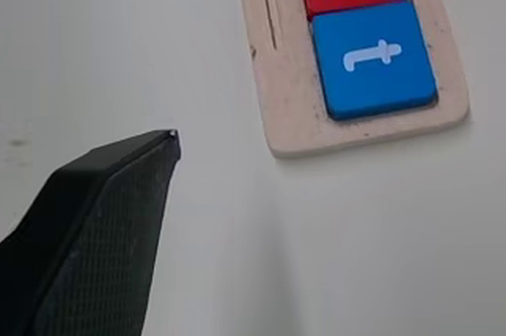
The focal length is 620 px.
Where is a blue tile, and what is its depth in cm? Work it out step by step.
Location: (371, 47)
Edges: (320, 69), (426, 51)
Size in pixels = sqrt((426 - 320)^2 + (69 - 51)^2) = 108 px
True size: about 3.1 cm
Depth = focal length * true size / size in pixels = 620 * 3.1 / 108 = 17.8 cm
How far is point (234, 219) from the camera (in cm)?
17.3
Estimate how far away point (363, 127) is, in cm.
17.9
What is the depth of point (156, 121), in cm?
18.3
